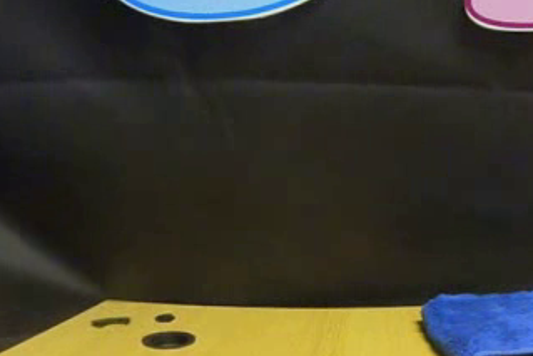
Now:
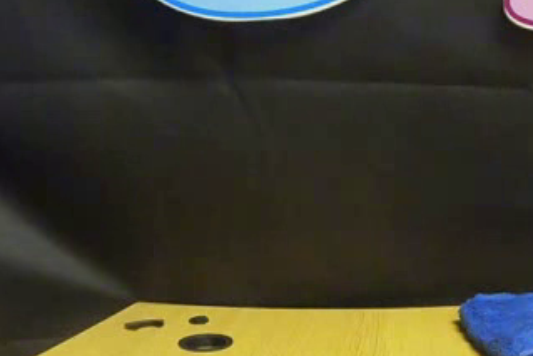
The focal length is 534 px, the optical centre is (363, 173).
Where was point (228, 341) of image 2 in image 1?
[190, 339]
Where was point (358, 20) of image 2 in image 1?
[319, 21]
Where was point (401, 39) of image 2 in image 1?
[362, 39]
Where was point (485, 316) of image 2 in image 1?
[445, 317]
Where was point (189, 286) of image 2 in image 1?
[155, 285]
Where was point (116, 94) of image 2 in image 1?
[82, 95]
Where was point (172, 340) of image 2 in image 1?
[137, 337]
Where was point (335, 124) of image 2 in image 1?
[295, 124]
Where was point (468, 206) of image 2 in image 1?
[430, 206]
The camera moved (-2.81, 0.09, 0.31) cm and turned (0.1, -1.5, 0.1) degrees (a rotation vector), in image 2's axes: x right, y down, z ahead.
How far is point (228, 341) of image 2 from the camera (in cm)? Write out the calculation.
Match in image 1: (190, 339)
Lens distortion: too large to triangulate
Depth by eye ≈ 52.4 cm
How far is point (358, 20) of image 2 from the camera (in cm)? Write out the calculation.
Match in image 1: (319, 21)
Lens distortion: too large to triangulate
Depth by eye ≈ 55.3 cm
